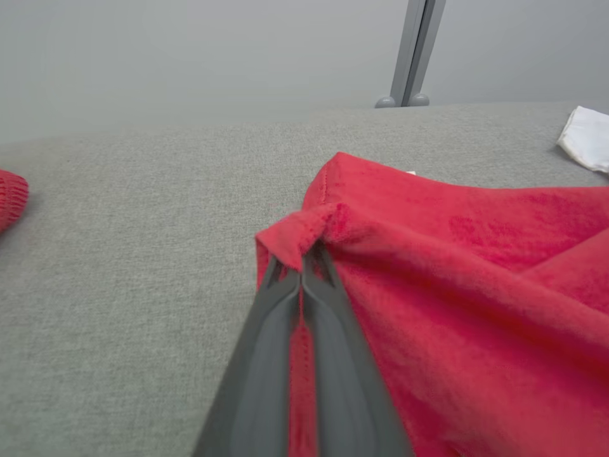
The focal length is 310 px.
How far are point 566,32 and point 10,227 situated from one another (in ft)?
2.67

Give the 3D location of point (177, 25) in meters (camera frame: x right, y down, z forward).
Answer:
(-0.196, -0.313, 0.463)

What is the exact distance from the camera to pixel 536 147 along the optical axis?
0.24 meters

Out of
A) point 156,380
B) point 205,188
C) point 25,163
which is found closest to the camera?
point 156,380

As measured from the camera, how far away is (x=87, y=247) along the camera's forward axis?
178 millimetres

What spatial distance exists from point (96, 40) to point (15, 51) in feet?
0.44

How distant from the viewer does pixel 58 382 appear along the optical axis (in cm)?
12.8

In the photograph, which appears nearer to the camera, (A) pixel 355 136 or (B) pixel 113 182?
(B) pixel 113 182

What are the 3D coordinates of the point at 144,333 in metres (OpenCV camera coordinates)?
(-0.073, 0.048, 0.142)

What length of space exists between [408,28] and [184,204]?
503mm

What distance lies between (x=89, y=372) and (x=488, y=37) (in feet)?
2.27

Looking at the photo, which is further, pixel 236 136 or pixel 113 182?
pixel 236 136

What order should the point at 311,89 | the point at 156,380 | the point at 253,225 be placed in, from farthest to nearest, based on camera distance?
the point at 311,89 > the point at 253,225 > the point at 156,380

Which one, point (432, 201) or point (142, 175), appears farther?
point (142, 175)

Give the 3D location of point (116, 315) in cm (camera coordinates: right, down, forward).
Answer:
(-9.0, 4.2, 14.8)

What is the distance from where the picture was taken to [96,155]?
252mm

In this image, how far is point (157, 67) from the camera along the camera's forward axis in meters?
0.50

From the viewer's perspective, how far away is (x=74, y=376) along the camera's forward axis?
129 mm

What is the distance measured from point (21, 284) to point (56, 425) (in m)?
0.08

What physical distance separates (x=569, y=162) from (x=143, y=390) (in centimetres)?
30.6

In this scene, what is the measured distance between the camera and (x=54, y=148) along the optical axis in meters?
0.27

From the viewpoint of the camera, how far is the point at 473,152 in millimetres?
237

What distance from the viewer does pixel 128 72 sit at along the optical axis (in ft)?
1.65
